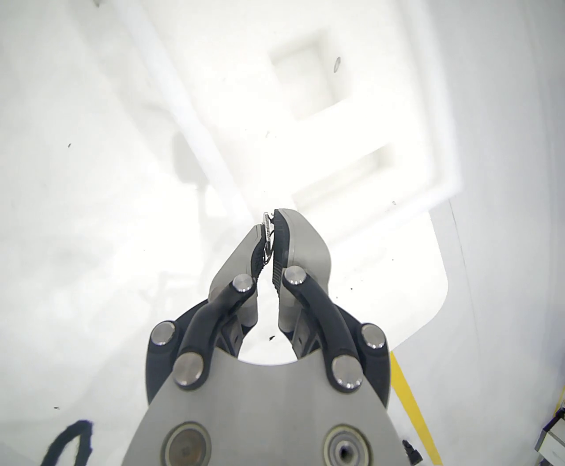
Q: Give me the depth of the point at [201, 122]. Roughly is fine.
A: 14 centimetres
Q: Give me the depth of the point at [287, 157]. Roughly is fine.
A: 16 centimetres
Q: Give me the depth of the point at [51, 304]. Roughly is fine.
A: 18 centimetres
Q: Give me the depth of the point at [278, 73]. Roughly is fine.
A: 15 centimetres
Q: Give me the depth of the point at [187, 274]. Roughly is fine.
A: 20 centimetres
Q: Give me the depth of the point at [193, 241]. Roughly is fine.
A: 19 centimetres
